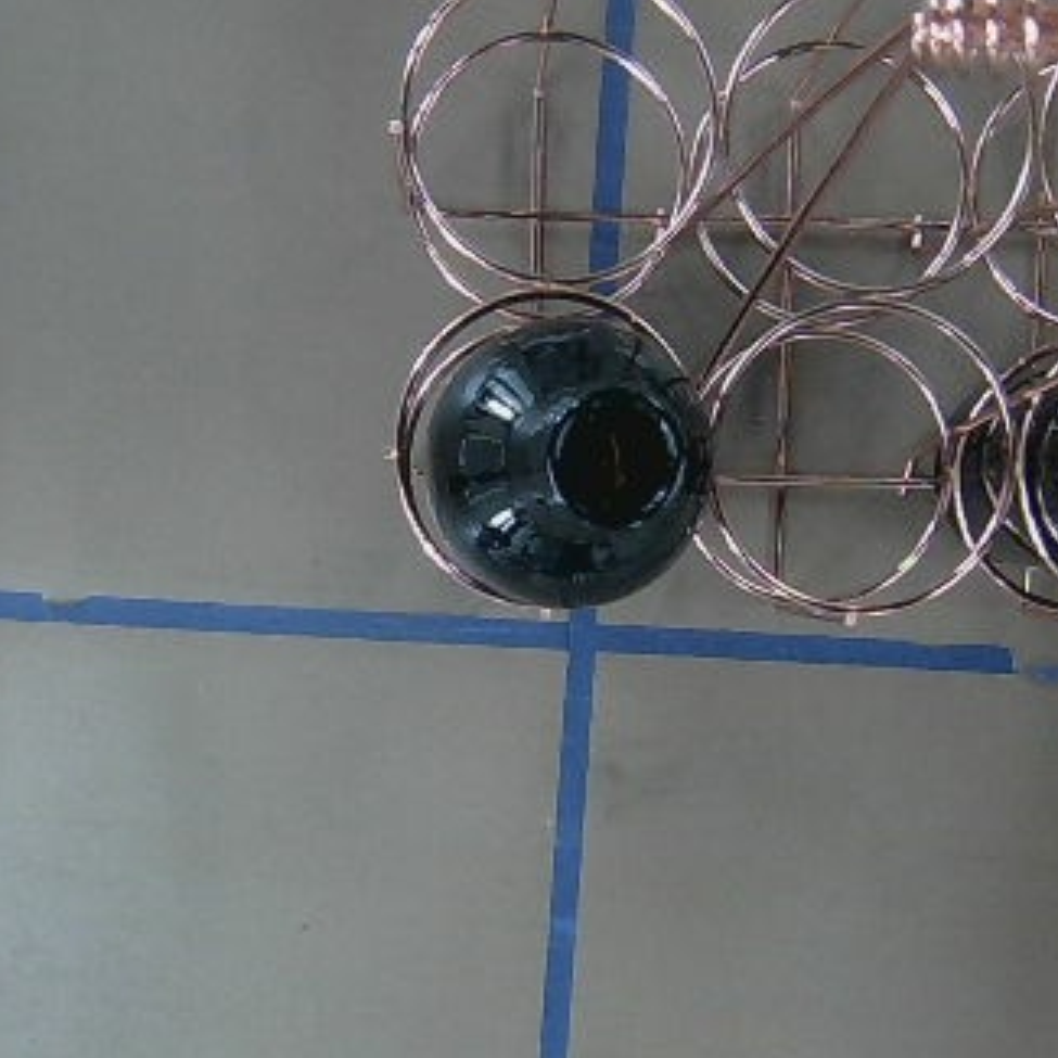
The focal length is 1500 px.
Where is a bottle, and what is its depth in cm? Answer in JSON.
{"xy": [568, 431], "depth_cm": 27.0}
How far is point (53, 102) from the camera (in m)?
0.505
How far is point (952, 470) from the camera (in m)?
0.471
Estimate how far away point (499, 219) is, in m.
0.512
